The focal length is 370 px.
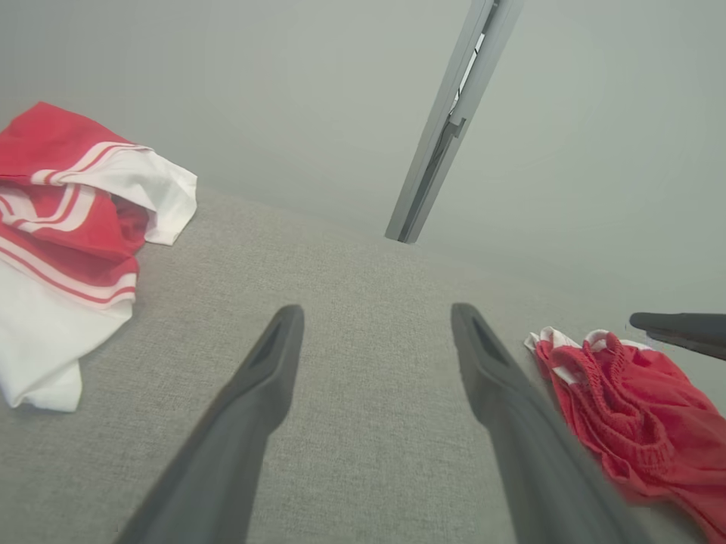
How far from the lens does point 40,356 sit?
0.187m

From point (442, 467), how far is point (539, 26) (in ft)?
2.213

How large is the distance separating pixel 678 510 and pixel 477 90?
0.633m

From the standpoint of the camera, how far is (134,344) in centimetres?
22.6

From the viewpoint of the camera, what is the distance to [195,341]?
0.786 ft

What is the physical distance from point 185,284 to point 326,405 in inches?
5.57

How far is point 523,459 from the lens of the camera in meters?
0.061

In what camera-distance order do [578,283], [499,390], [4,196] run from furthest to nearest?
[578,283]
[4,196]
[499,390]

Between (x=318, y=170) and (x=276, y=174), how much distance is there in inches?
3.17

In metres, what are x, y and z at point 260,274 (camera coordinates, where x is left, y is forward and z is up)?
(0.086, 0.318, -0.002)

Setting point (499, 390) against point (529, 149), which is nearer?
point (499, 390)

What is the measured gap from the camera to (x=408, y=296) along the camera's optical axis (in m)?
0.354

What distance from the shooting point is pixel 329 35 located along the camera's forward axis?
0.595 metres

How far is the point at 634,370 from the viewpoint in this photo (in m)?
0.297

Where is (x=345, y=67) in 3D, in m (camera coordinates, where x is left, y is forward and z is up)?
(0.028, 0.618, 0.333)

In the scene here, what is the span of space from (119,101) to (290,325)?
753mm

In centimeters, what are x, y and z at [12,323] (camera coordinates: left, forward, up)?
(17.8, 19.0, -2.6)

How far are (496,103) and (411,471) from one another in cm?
63.8

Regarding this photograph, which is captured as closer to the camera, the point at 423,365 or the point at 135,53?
the point at 423,365

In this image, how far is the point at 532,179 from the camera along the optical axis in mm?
712

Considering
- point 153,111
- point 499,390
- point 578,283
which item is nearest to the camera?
point 499,390

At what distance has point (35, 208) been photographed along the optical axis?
25.3cm

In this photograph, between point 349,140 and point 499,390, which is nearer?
point 499,390
